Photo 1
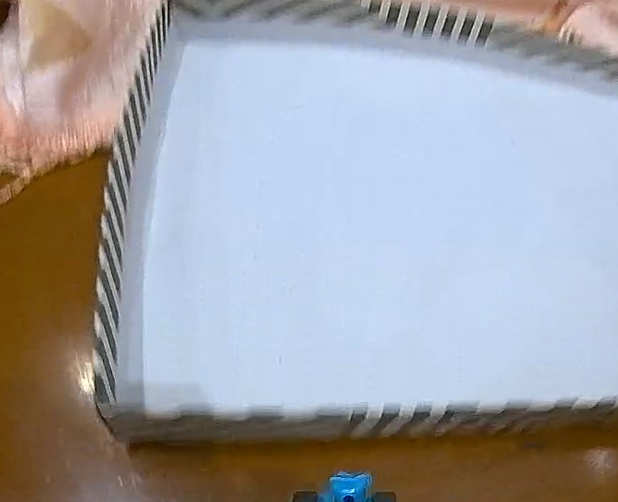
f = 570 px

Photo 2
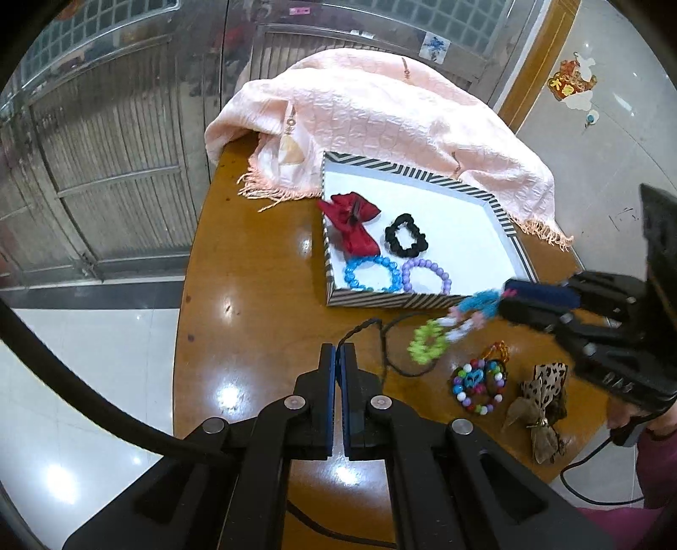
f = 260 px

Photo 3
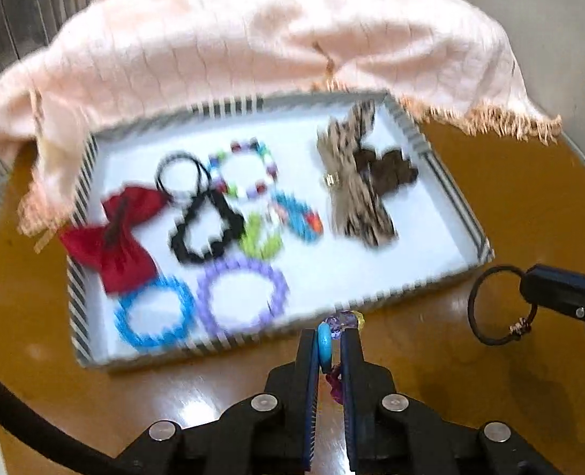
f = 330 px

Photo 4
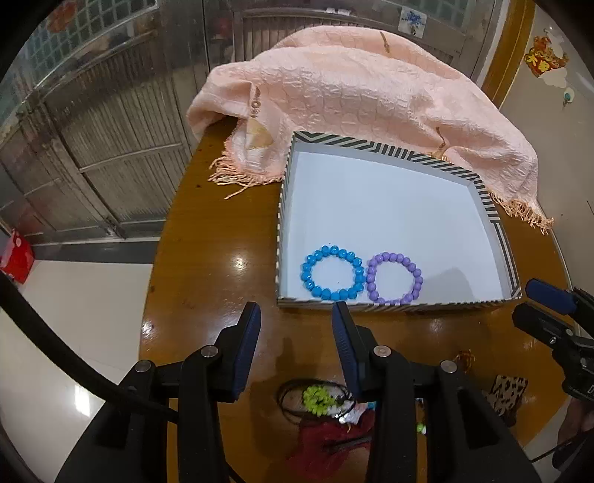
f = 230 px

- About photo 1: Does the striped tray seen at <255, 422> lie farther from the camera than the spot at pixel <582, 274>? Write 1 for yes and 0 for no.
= 0
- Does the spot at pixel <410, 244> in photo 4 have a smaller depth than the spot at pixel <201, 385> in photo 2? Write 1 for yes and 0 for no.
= 0
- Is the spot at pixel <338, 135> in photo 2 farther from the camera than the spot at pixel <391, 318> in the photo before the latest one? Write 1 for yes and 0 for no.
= 1
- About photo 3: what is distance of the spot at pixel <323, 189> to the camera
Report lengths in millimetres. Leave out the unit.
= 299
